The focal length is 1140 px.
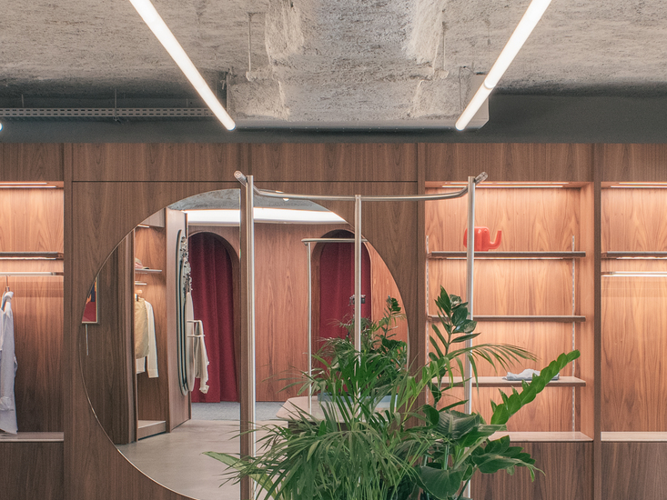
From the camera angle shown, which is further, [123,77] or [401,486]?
[123,77]

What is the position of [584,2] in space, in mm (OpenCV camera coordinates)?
(1362, -1338, 6237)

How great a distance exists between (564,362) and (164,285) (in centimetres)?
472

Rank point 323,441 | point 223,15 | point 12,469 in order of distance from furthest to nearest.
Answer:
point 12,469 → point 223,15 → point 323,441

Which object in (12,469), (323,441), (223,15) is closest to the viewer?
(323,441)

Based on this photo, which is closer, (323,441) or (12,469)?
(323,441)

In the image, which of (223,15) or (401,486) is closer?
(401,486)

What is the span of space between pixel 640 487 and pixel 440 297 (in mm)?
4164

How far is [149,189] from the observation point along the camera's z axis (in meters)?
7.85

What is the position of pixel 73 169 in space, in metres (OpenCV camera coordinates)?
(-1.78, -0.54, 7.85)

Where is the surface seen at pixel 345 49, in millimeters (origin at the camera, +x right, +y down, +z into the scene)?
(56, -933, 5385)

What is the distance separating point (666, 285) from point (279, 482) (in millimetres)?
5455

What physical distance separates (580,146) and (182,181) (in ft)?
9.02

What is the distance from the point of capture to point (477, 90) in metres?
6.77

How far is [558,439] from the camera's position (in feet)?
25.7

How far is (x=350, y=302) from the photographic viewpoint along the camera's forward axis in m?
8.19

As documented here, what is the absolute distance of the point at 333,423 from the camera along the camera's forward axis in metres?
3.67

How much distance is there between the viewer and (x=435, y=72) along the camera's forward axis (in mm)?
6431

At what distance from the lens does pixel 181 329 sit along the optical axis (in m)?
8.29

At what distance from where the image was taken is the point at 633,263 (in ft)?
27.9

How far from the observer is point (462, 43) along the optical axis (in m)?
7.00

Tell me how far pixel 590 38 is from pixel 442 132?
1.39 metres

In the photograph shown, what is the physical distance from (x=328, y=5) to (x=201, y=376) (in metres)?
4.22
